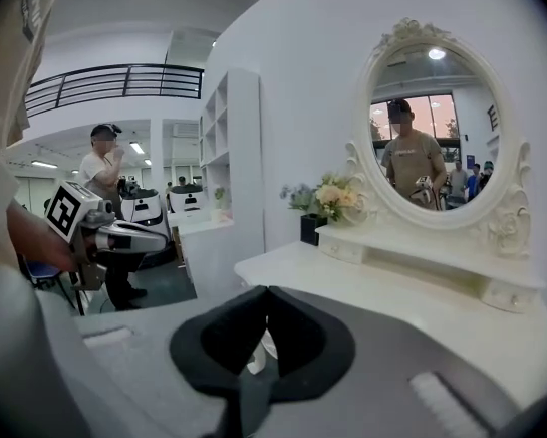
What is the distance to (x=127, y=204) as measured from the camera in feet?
4.90

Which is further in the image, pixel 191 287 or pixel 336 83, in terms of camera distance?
pixel 191 287

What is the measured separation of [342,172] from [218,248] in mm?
906

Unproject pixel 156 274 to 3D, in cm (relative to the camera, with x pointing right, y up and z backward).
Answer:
(-151.6, -74.5, -162.6)

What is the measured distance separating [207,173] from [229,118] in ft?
2.54

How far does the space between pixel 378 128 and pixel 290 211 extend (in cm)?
63.7

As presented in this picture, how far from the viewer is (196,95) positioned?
2.51 m

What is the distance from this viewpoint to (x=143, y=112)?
1979 millimetres

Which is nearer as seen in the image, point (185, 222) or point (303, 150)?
point (303, 150)

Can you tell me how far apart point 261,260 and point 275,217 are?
566mm

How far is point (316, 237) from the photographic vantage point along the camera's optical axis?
64.1 centimetres

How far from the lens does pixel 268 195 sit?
1.11 meters

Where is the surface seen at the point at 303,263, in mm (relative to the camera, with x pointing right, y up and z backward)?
(105, -157, -520)

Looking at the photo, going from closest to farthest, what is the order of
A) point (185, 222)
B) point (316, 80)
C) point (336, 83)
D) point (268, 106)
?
point (336, 83) → point (316, 80) → point (268, 106) → point (185, 222)

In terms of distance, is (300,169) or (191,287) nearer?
(300,169)

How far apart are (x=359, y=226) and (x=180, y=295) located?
167.7 cm

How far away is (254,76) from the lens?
0.93 metres

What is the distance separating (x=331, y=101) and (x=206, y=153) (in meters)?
1.34

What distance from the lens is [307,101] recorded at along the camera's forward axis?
2.189 feet

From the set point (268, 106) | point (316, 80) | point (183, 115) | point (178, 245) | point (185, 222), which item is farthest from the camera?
point (183, 115)

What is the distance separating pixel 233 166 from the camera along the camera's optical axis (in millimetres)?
989

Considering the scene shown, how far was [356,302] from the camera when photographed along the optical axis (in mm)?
319

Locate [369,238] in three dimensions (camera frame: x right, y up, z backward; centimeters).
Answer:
(31.6, -6.7, -45.5)
